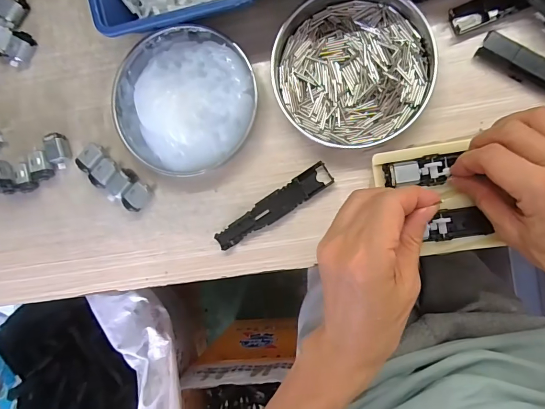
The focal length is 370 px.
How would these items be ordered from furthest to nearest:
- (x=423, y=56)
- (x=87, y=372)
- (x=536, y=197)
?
(x=87, y=372), (x=423, y=56), (x=536, y=197)

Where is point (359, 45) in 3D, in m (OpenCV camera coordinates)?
(0.077, -0.139, 0.321)

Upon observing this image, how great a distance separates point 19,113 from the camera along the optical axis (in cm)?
39.6

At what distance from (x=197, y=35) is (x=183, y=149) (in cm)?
10.7

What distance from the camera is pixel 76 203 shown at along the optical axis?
0.39m

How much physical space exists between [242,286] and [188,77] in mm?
774

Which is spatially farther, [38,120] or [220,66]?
[38,120]

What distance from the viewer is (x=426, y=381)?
0.34 meters

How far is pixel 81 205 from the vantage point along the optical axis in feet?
1.26

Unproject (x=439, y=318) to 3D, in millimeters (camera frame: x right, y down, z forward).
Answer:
(175, 120, 375)

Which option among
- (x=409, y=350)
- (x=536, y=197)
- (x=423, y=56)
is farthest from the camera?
(x=409, y=350)

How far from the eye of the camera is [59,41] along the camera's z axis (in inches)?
15.55

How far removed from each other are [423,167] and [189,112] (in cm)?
20.3

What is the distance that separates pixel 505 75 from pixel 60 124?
41.7 cm

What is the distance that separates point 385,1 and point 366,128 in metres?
0.11

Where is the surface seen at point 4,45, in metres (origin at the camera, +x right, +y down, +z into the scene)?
(-0.261, -0.156, 0.392)

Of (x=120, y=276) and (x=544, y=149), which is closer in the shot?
(x=544, y=149)

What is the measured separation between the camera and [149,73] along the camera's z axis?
34.8 cm

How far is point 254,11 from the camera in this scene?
36.3cm

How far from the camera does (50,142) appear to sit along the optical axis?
0.38m

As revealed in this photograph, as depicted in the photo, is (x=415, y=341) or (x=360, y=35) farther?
(x=415, y=341)

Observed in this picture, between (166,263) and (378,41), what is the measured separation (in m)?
0.28

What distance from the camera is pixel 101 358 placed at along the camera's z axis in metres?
0.67
